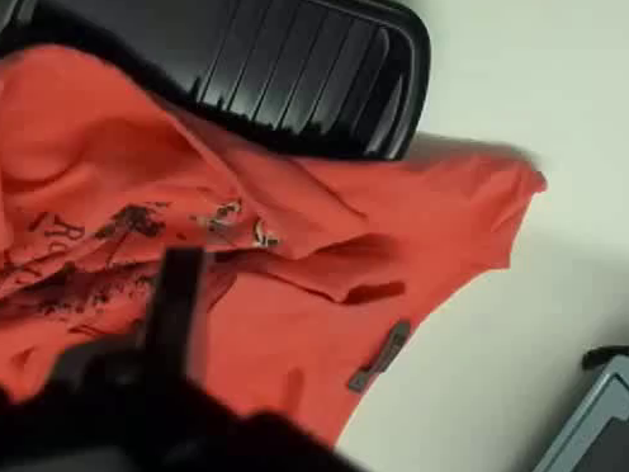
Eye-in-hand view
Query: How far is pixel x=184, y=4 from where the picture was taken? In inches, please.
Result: Pixel x=184, y=4 sits about 19.7 inches away.
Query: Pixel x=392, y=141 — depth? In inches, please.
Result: Roughly 22.5 inches from the viewpoint.
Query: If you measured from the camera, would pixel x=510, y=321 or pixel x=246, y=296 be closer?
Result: Pixel x=246, y=296 sits closer.
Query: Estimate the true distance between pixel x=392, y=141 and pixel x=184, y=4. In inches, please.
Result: Just about 6.1 inches.
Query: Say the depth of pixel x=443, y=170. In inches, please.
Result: 23.5 inches or so.
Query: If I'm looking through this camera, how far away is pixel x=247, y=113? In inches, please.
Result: Approximately 21.5 inches.
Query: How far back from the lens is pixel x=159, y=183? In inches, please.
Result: That's 20.5 inches.
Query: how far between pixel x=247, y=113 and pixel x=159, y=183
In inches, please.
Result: About 2.7 inches.
